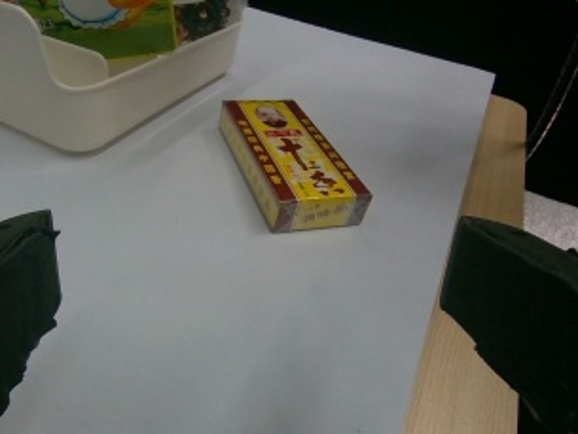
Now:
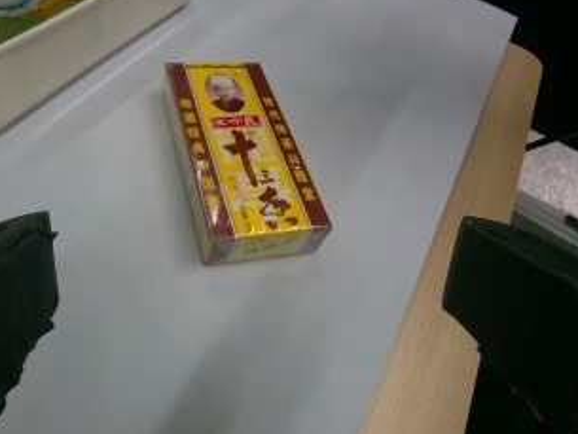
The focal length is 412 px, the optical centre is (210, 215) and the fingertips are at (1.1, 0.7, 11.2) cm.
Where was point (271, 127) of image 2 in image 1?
[311, 136]
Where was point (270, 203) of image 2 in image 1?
[320, 180]
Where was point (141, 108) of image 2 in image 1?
[203, 137]
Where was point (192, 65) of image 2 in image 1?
[243, 101]
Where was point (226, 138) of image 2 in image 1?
[277, 142]
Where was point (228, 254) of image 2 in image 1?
[291, 219]
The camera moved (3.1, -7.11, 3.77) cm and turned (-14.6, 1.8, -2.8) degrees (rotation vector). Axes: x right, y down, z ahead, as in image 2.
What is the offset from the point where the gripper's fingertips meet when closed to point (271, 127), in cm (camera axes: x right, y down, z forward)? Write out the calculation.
In image 1: (311, 136)
Lens distortion: small
With the camera's turn undone = (311, 136) rotated by (14.6, -1.8, 2.8) degrees = (312, 25)
Shift in y = 25 - 127 = -102 px
Pixels from centre = 25 - 215 = -190 px
Depth = (focal length × move down - pixels from centre × move ahead) / shift = (412 × (-7.11) - (-190) × 3.77) / (-102) = (-2929.32 - (-716.3)) / (-102) = -2213.02 / (-102) = 21.7 cm
Right of the camera = (x - centre x) × depth / focal length = (271 - 210) × 21.7 / 412 = 3.2 cm
Down from the camera = (y - centre y) × depth / focal length = (127 - 215) × 21.7 / 412 = -4.6 cm
Offset = (right, down, depth) - fingertips = (3.2, -4.6, 21.7) - (1.1, 0.7, 11.2) = (2.1, -5.3, 10.5) cm
Is that point where the fingertips would close? no
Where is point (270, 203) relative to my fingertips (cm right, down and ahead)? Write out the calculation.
In image 1: (320, 180)
Lens distortion: small
With the camera's turn undone = (320, 180) rotated by (14.6, -1.8, 2.8) degrees = (316, 76)
Shift in y = 76 - 203 = -127 px
Pixels from centre = 76 - 215 = -139 px
Depth = (focal length × move down - pixels from centre × move ahead) / shift = (412 × (-7.11) - (-139) × 3.77) / (-127) = (-2929.32 - (-524.03)) / (-127) = -2405.29 / (-127) = 18.9 cm
Right of the camera = (x - centre x) × depth / focal length = (270 - 210) × 18.9 / 412 = 2.8 cm
Down from the camera = (y - centre y) × depth / focal length = (203 - 215) × 18.9 / 412 = -0.6 cm
Offset = (right, down, depth) - fingertips = (2.8, -0.6, 18.9) - (1.1, 0.7, 11.2) = (1.7, -1.3, 7.7) cm
Is that point where the fingertips would close? no
